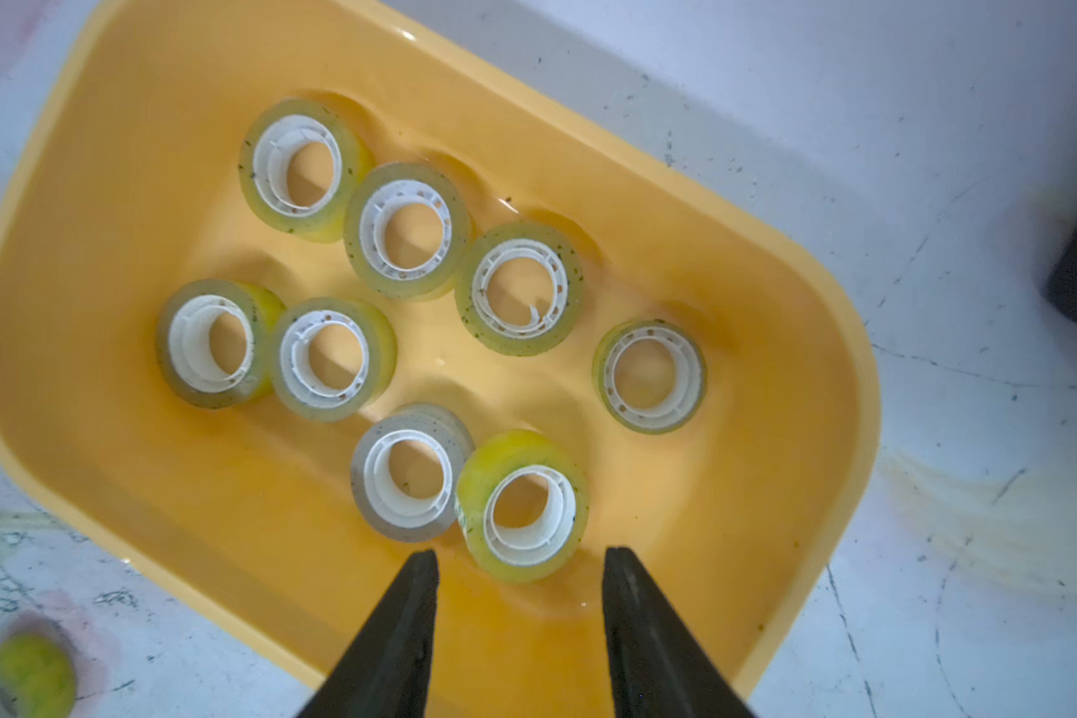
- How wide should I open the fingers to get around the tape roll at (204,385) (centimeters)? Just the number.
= 4.8
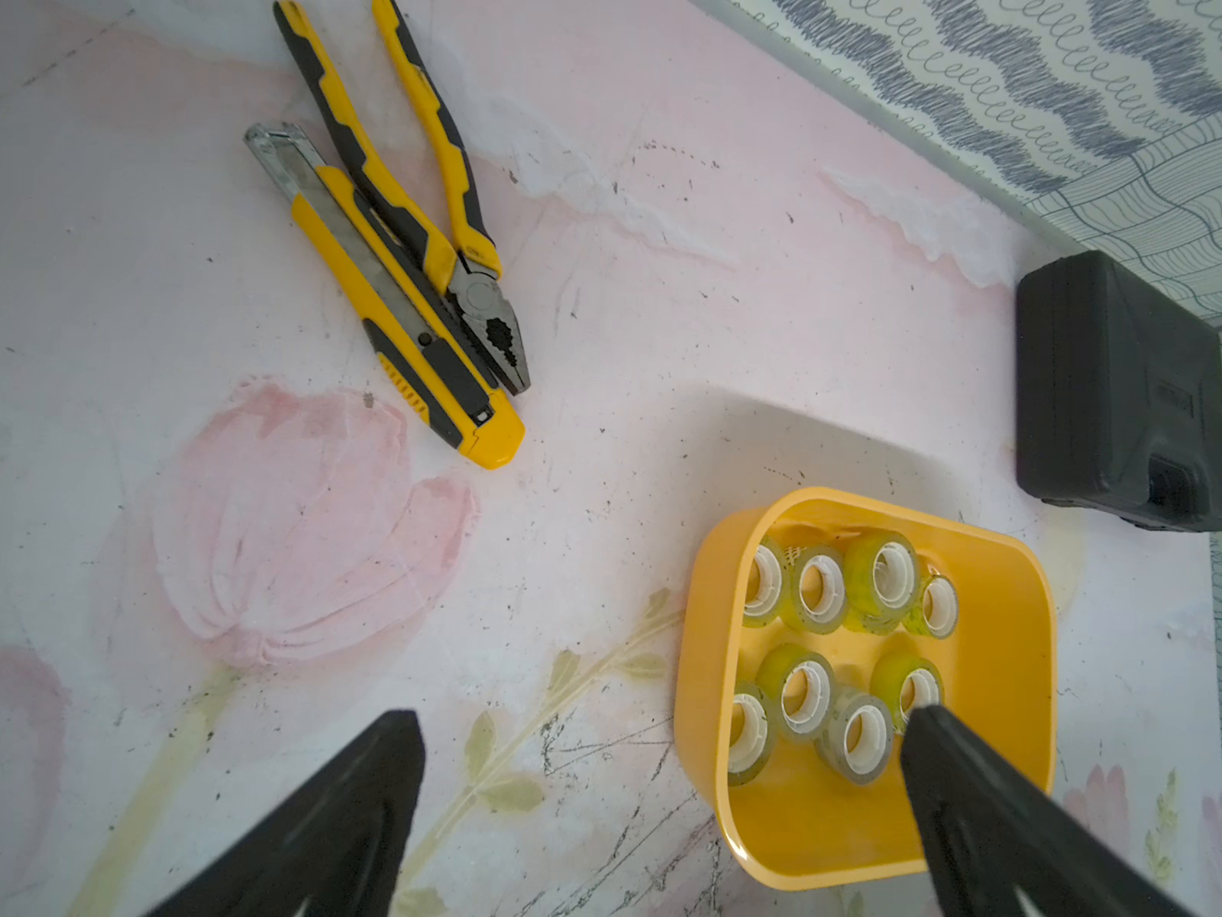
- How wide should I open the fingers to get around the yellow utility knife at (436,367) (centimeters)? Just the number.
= 3.0
